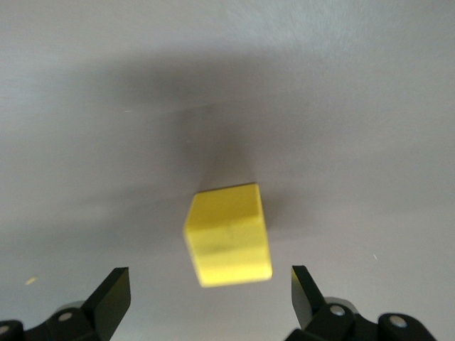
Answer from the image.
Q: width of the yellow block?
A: ~49 mm
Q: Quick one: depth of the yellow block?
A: ~167 mm
